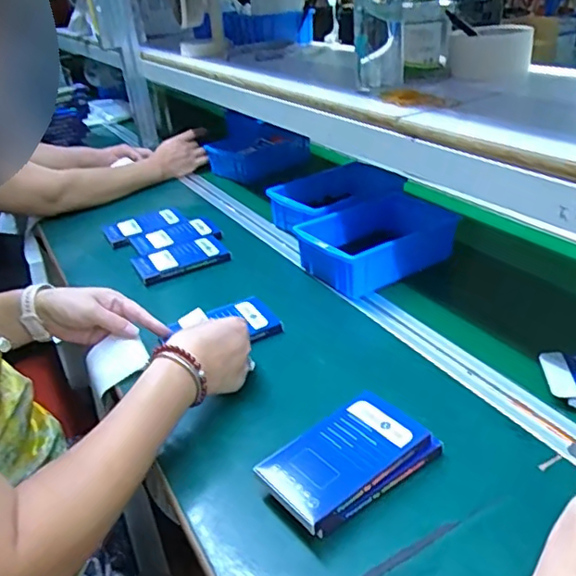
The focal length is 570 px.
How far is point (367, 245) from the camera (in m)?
0.76
